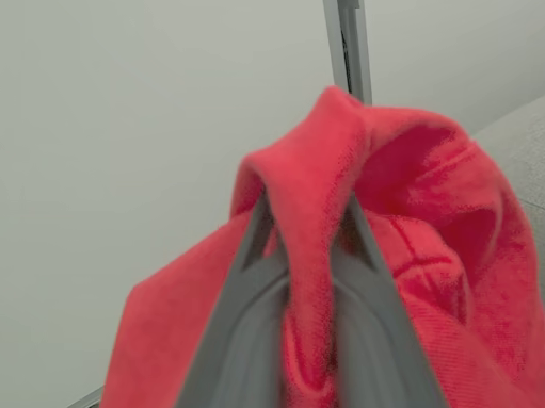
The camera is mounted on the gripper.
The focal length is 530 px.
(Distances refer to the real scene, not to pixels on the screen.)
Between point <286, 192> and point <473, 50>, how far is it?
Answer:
approx 96.6 cm
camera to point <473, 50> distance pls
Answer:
Around 93.1 cm.
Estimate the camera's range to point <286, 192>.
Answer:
About 8.8 cm.
